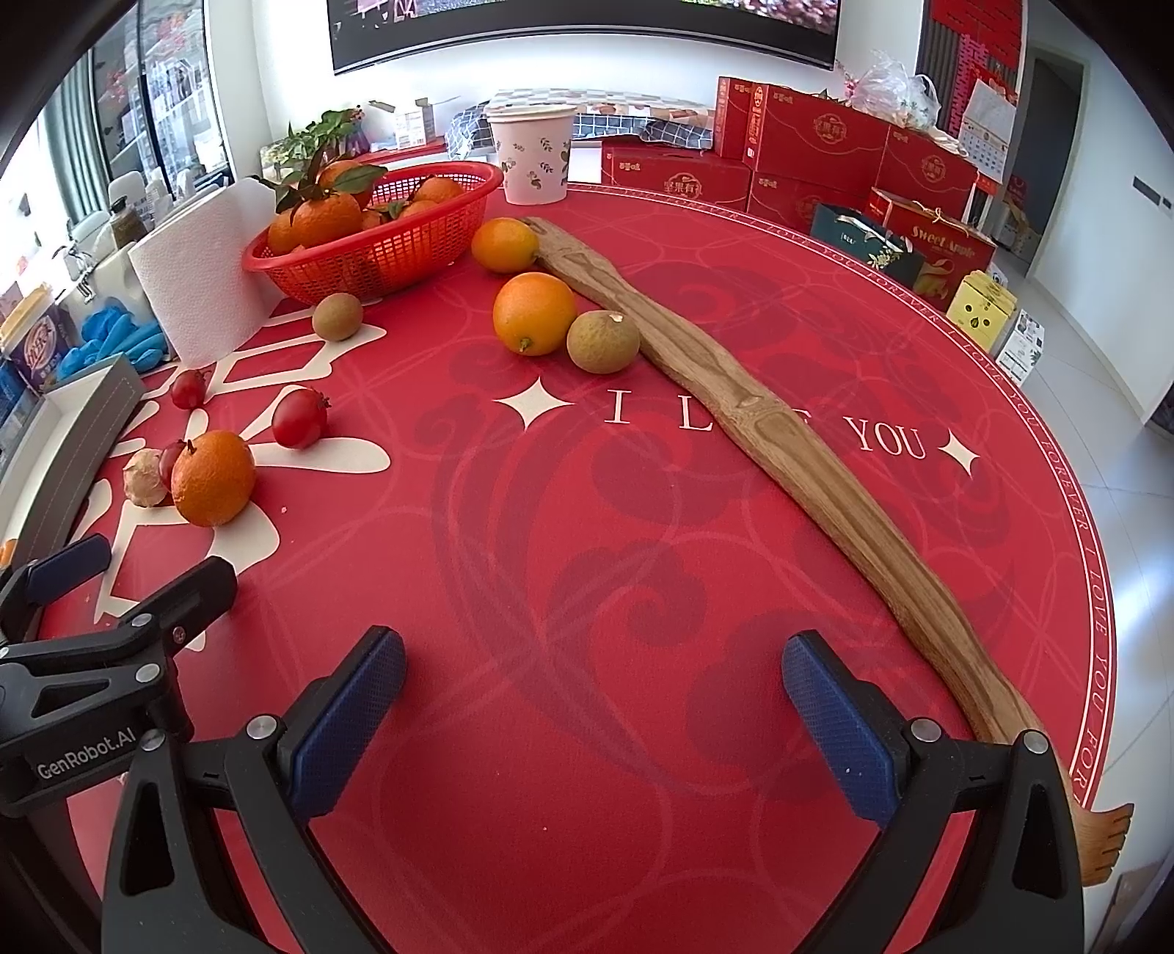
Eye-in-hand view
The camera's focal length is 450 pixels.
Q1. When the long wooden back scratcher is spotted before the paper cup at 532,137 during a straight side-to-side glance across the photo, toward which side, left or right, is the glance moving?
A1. Left

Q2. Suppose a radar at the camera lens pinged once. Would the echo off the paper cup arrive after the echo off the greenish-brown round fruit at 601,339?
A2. Yes

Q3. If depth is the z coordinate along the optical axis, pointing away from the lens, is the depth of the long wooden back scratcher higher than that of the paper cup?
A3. No

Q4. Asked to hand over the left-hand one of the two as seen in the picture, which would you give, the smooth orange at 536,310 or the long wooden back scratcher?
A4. The smooth orange

